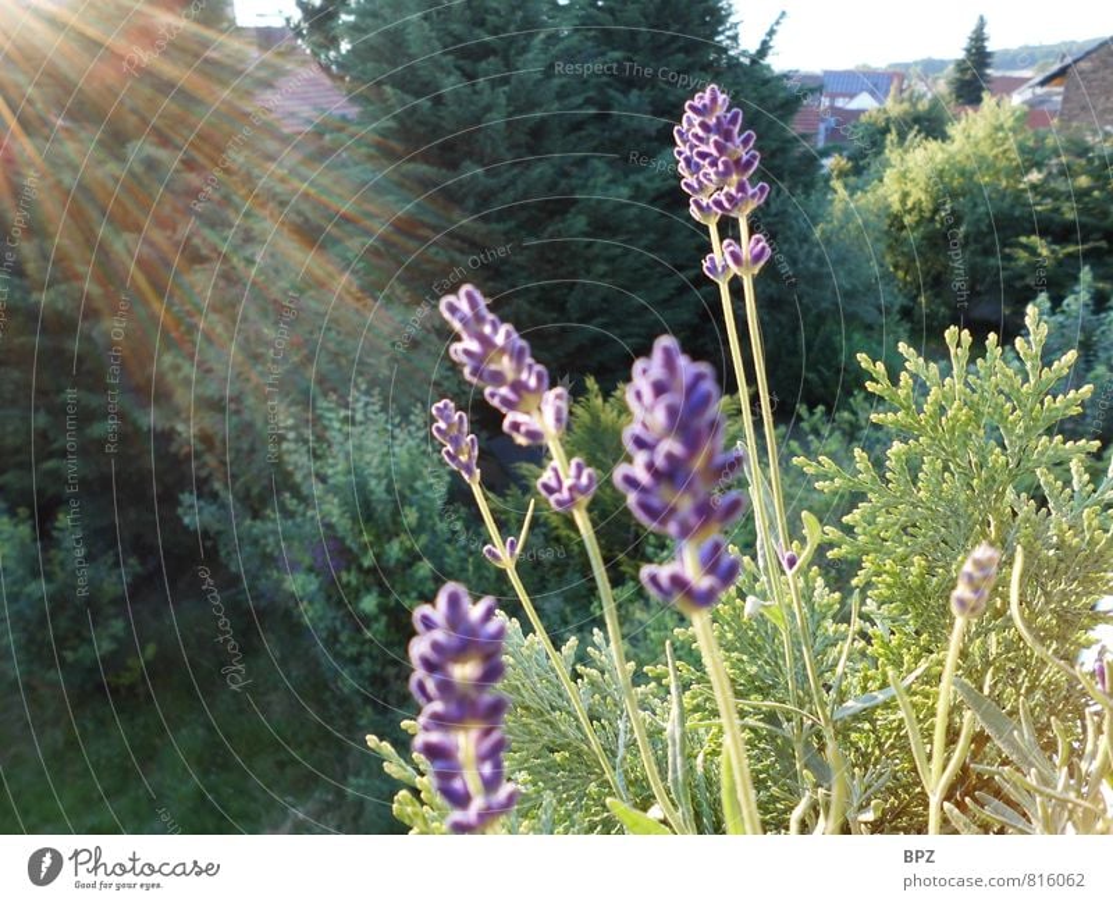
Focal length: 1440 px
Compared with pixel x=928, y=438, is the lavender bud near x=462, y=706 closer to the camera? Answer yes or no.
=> Yes.
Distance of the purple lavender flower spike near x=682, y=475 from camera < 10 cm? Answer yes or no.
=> No.
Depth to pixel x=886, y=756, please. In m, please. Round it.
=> It's roughly 0.40 m from the lens.
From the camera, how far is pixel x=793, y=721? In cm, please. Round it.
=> Roughly 38 cm from the viewpoint.
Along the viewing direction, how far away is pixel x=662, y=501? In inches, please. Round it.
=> Pixel x=662, y=501 sits about 10 in away.
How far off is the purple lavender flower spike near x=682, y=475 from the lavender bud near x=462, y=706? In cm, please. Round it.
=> 6 cm
